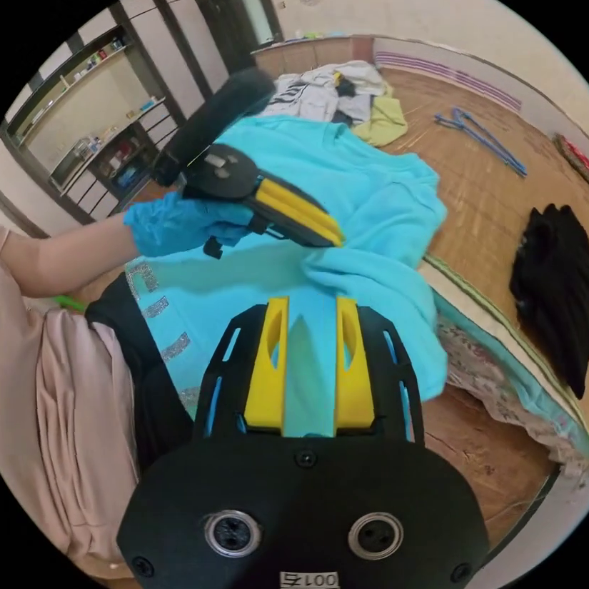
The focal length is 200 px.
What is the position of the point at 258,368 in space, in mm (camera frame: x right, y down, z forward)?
(-15, 29, 75)

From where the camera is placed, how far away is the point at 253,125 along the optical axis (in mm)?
401

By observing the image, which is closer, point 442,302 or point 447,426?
point 442,302

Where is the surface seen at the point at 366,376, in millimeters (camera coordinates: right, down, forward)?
(27, 31, 69)

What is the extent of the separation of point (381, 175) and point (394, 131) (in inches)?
11.08

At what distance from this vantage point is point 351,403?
61 mm

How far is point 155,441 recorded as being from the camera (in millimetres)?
148

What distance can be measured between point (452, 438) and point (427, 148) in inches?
40.73

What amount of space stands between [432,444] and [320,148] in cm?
106.7

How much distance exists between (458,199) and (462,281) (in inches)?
7.72

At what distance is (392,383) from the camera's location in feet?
0.216

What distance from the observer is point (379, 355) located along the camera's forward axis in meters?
0.077

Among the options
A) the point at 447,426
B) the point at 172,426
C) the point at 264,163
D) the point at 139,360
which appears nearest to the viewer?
the point at 172,426

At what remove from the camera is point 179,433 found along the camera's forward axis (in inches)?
6.41

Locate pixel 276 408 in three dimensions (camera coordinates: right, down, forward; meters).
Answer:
(-0.006, 0.038, 0.062)

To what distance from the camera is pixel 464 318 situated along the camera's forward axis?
228mm

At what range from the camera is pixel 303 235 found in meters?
0.164

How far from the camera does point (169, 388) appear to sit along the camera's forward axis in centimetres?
19.3

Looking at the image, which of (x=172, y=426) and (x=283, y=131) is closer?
(x=172, y=426)

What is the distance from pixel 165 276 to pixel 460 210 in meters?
0.531

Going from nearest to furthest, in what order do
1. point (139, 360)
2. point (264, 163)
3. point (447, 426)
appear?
point (139, 360), point (264, 163), point (447, 426)

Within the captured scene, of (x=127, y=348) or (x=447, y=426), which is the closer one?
(x=127, y=348)

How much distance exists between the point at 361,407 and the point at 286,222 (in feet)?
0.457
